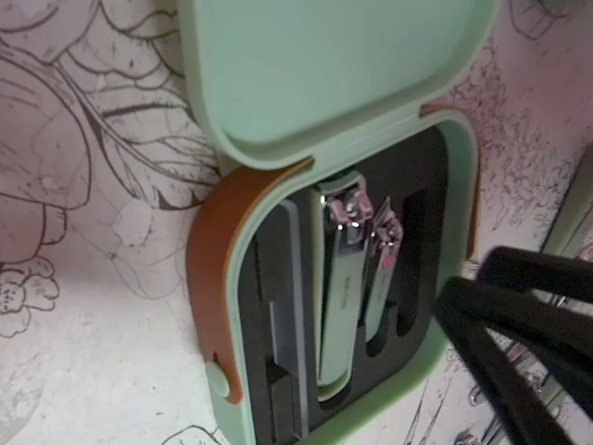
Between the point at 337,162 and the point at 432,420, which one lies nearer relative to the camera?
the point at 337,162

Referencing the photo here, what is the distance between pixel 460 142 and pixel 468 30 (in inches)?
1.24

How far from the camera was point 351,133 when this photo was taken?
0.143 m

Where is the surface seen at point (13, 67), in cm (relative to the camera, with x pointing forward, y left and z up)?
(8.9, 6.0, 3.2)

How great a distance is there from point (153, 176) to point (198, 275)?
0.097 feet

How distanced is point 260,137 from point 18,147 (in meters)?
0.061

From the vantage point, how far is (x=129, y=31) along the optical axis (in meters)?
0.107

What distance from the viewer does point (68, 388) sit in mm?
115

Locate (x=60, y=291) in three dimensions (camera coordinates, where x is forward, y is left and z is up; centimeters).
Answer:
(10.7, 6.0, -1.6)

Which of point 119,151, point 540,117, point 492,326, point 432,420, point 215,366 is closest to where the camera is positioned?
point 119,151

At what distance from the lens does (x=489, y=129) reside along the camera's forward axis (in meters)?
0.223

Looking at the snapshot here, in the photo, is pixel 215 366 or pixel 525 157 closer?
pixel 215 366

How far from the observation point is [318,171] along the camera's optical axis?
0.136 metres

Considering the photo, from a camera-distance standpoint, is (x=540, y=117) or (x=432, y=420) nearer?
(x=540, y=117)

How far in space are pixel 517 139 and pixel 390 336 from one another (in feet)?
0.335

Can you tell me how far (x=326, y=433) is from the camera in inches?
7.11

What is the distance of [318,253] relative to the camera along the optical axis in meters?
0.147

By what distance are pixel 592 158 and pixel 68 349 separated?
0.270 m

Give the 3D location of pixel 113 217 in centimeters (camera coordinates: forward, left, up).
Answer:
(11.4, 4.8, 0.2)

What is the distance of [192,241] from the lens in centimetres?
13.1

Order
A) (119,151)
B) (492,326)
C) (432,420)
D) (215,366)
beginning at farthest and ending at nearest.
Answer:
(432,420) > (492,326) > (215,366) > (119,151)

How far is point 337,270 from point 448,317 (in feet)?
0.126

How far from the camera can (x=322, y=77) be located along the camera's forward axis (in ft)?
0.446
